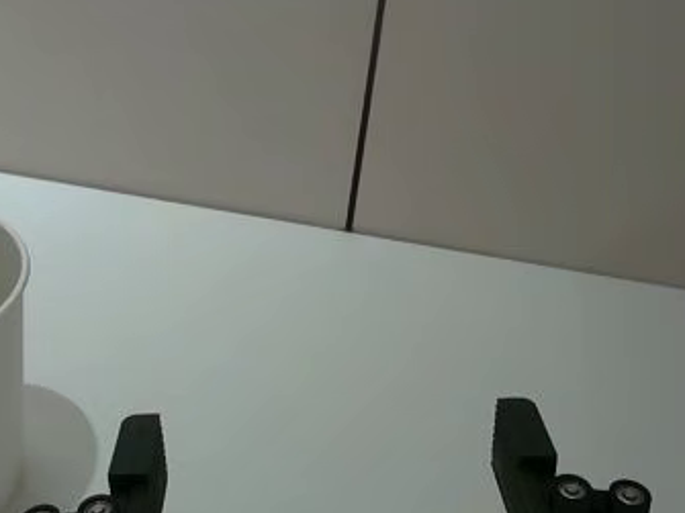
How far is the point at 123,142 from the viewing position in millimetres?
515

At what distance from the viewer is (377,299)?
490 millimetres

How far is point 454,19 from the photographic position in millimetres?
440

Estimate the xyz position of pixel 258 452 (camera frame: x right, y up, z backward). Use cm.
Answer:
(-4.0, -9.3, -38.9)

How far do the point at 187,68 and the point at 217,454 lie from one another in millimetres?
230

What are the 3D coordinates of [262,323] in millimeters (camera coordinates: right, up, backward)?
(-45, -38, -458)

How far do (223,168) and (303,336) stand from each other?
5.16 inches

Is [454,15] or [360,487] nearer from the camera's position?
[360,487]

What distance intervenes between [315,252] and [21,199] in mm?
198

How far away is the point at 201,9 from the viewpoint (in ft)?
1.490

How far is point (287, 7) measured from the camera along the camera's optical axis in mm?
448

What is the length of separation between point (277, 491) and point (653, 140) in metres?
0.289

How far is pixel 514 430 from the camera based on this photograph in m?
0.167

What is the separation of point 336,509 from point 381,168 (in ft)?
0.711

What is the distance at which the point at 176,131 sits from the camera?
506mm

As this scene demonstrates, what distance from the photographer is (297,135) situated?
498 mm

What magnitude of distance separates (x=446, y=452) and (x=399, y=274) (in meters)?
0.135

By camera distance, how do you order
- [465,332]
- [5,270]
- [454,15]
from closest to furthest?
[5,270] → [454,15] → [465,332]

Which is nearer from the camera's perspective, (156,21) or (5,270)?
(5,270)

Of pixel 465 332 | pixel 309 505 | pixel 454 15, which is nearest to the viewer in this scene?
pixel 309 505

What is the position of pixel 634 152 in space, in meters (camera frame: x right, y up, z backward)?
(0.171, 0.062, -0.475)

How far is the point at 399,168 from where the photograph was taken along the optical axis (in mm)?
502

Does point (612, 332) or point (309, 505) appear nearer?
point (309, 505)
